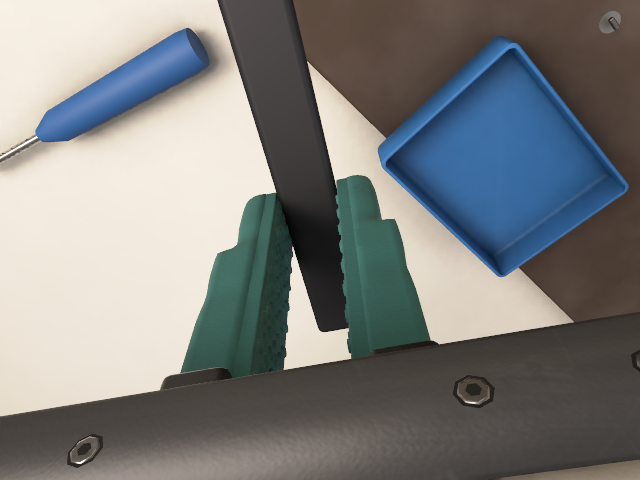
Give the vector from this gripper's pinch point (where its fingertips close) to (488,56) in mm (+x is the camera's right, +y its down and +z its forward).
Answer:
(97, -95, 119)

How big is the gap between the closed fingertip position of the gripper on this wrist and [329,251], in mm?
13

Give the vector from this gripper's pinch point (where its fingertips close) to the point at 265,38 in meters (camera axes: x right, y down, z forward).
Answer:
(-0.012, -0.042, -0.032)

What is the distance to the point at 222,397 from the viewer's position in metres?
0.066

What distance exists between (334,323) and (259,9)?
10.3 cm

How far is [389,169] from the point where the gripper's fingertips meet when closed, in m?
0.159

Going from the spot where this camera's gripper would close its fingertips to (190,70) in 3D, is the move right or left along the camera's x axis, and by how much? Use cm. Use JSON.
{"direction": "left", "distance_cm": 7.6}

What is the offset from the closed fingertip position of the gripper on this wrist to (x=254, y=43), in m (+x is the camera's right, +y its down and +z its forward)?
(-0.014, -0.041, -0.032)

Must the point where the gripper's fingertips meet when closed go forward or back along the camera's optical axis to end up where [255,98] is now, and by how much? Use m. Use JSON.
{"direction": "back", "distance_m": 0.024}

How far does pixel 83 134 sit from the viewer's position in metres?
0.335

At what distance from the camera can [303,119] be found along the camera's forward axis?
0.131 meters

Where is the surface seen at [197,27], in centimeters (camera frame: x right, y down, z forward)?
(-7.6, -13.2, 29.8)

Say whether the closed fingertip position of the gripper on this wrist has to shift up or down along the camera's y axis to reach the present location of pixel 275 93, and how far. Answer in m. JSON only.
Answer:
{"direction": "up", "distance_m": 0.030}

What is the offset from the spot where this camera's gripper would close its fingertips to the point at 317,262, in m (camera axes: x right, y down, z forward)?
(0.001, 0.016, 0.004)

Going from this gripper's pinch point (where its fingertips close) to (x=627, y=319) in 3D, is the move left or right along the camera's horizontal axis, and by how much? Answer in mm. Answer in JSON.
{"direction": "right", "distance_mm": 41}

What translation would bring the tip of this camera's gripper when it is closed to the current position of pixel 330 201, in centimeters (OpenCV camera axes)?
(0.5, -0.3, -0.8)

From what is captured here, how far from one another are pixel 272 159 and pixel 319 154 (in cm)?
1.3

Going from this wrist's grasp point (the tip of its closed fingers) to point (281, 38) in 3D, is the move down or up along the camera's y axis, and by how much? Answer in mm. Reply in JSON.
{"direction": "up", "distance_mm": 42}

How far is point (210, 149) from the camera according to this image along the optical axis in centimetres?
34.1

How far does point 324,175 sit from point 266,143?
0.062ft
